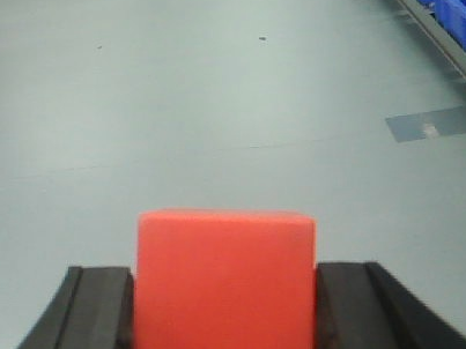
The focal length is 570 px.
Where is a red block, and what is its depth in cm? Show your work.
Pixel: (226, 283)
Opposite edges: (134, 304), (313, 308)
Size in the image = sqrt((313 - 134)**2 + (308 - 304)**2) = 179 px
Actual size ~ 3.5 cm
Distance = focal length * actual size / size in the image = 570 * 3.5 / 179 = 11.1 cm
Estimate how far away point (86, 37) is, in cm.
256.0
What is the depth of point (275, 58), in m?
2.16
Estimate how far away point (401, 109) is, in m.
1.80
